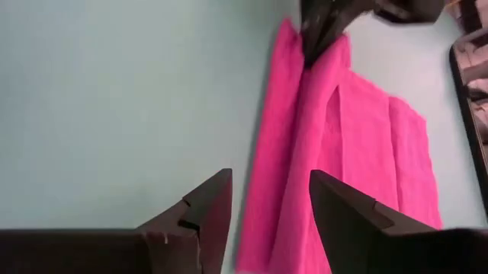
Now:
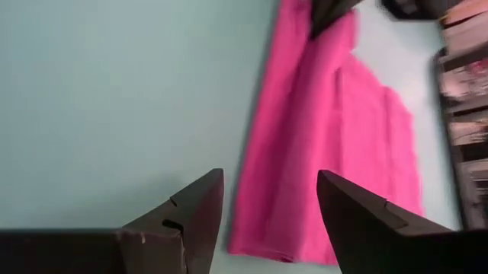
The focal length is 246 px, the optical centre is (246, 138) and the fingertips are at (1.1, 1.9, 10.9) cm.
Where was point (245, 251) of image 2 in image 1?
[250, 269]
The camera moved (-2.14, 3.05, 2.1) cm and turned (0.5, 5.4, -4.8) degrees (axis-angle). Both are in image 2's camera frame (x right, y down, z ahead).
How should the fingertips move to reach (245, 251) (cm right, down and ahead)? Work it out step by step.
In image 1: (250, 269)
Lens distortion: small
With the camera's turn undone = (250, 269) rotated by (-0.5, -5.4, 4.8) degrees = (216, 271)
Shift in x = 216 − 245 = -29 px
Pixels from centre = 216 − 246 = -30 px
Depth = (focal length × move right − pixels from centre × move ahead) ÷ shift = (246 × (-2.14) − (-30) × 2.1) ÷ (-29) = (-526.44 − (-63)) ÷ (-29) = -463.44 ÷ (-29) = 16.0 cm
Right of the camera = (x − centre x) × depth ÷ focal length = (245 − 246) × 16.0 ÷ 246 = -0.1 cm
Down from the camera = (y − centre y) × depth ÷ focal length = (251 − 138) × 16.0 ÷ 246 = 7.3 cm
From the fingertips = (right, down, depth) − fingertips = (-0.1, 7.3, 16.0) − (1.1, 1.9, 10.9) = (-1.2, 5.4, 5.1) cm
Between the fingers? no
